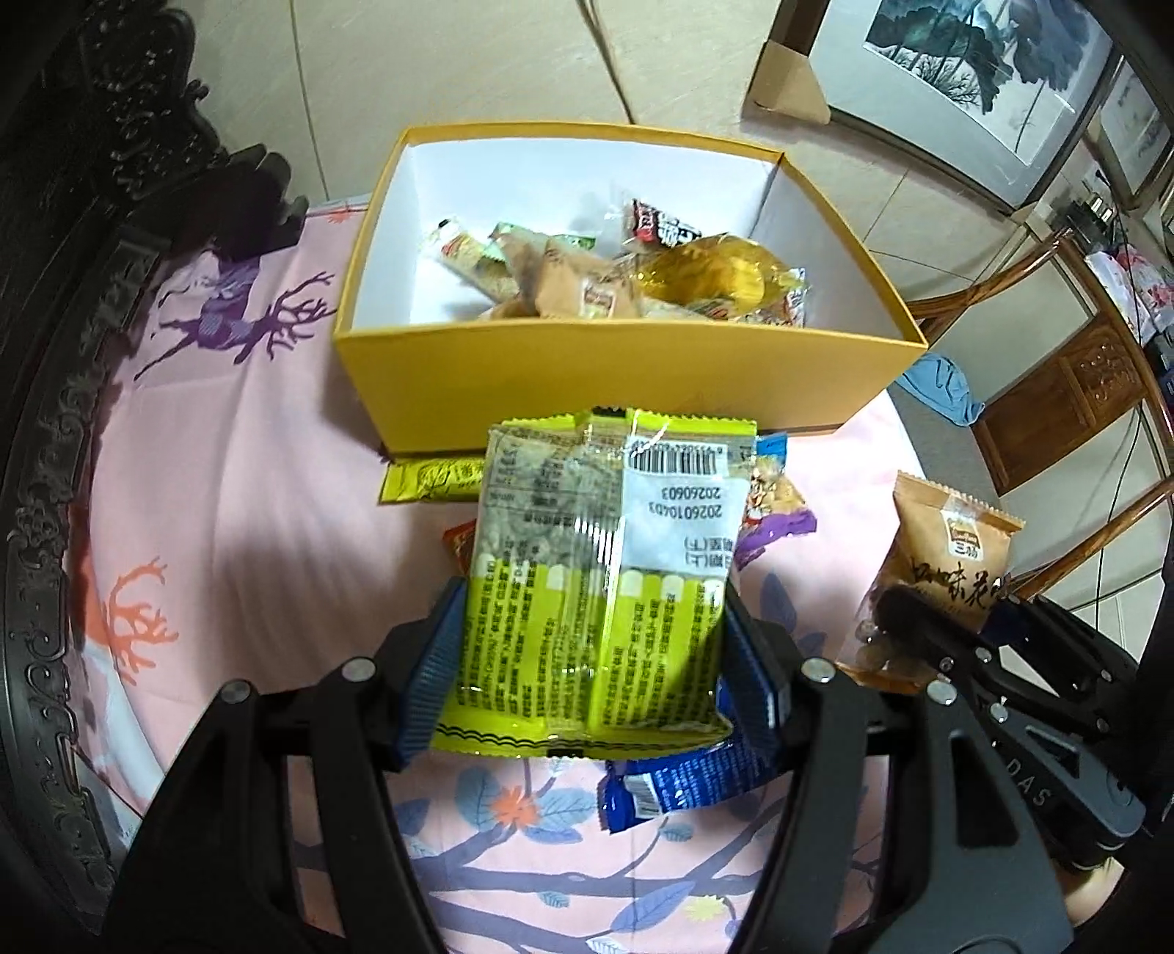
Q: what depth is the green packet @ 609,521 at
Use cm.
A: 10.8
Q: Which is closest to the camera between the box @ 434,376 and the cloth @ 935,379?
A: box
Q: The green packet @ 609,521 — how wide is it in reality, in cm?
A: 6.1
